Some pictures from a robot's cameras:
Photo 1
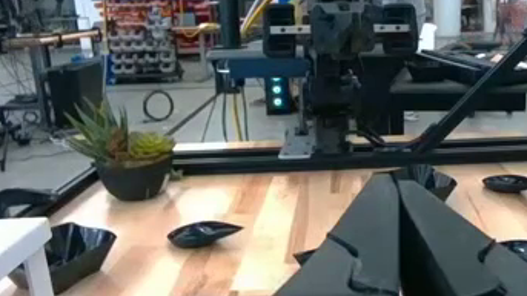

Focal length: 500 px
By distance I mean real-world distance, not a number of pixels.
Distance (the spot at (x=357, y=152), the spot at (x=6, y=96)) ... 380 centimeters
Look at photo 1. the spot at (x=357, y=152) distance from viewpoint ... 70 centimeters
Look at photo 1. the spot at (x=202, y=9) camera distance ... 429 centimeters
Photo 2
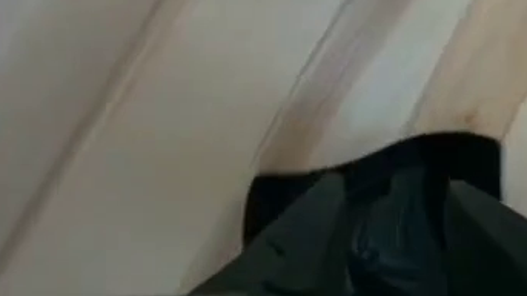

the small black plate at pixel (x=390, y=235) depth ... 18 centimeters
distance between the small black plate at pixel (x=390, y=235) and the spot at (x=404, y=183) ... 2 centimeters
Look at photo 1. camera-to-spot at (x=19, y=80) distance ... 387 centimeters
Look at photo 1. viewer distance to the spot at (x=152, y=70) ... 440 centimeters
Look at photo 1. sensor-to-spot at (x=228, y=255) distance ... 47 centimeters
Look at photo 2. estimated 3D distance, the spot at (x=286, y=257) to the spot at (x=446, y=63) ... 14 centimeters
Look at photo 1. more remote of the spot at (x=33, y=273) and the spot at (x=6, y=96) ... the spot at (x=6, y=96)
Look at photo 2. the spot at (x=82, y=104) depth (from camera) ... 18 centimeters
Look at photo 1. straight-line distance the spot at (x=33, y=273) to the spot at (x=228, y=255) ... 21 centimeters
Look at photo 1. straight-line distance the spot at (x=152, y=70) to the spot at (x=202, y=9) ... 65 centimeters
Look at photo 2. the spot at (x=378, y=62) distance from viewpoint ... 18 centimeters
